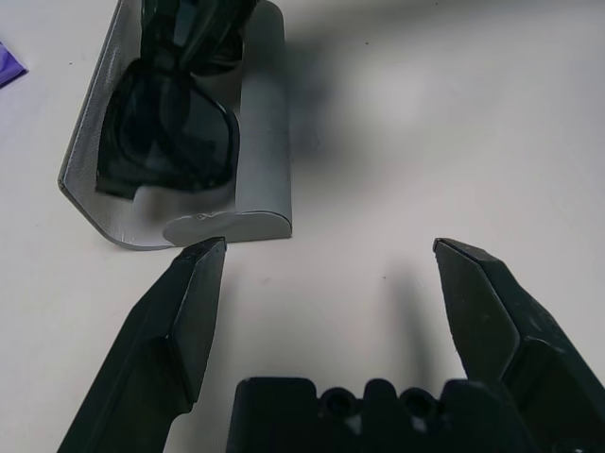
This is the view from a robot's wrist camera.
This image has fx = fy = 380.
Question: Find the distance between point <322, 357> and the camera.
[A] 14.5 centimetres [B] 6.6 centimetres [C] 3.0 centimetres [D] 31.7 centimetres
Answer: A

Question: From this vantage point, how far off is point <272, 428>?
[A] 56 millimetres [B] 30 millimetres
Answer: A

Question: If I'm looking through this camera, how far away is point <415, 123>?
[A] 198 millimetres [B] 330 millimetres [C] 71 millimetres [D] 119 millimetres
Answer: A

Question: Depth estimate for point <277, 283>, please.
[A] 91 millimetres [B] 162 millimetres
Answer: B

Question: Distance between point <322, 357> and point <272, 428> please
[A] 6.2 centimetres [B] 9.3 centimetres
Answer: B

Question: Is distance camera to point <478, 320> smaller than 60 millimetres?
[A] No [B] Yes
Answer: A

